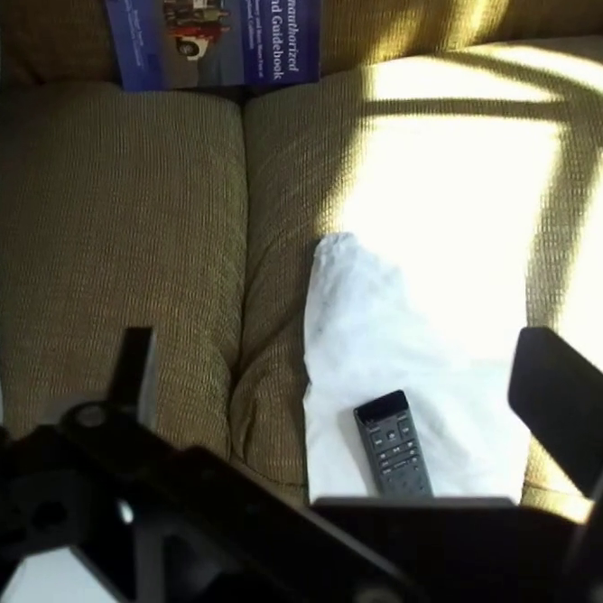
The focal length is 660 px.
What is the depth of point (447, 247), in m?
0.565
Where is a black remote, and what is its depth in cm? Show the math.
Position in the image: (383, 416)
Edge pixels: (368, 457), (419, 442)
Apparent size = √((419 - 368)² + (457 - 442)²) = 53 px
Actual size ≈ 4.5 cm
Distance from the camera = focal length × actual size / apparent size = 660 × 4.5 / 53 = 56.0 cm
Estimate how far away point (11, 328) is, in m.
0.613
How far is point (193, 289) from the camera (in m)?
0.636
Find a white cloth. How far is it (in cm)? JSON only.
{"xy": [403, 335], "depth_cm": 55.7}
